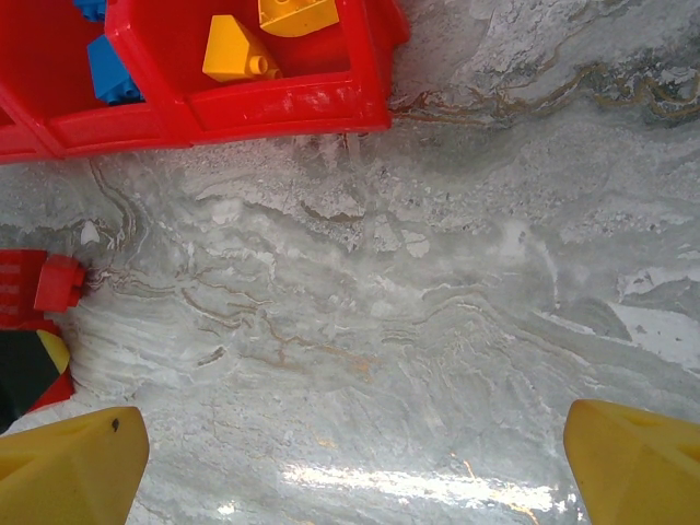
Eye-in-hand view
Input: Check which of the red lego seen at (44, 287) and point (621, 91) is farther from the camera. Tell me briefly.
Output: Looks like the red lego seen at (44, 287).
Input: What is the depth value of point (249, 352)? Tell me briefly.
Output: Estimated at 257 millimetres.
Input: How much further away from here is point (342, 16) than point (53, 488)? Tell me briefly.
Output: It's 96 millimetres deeper.
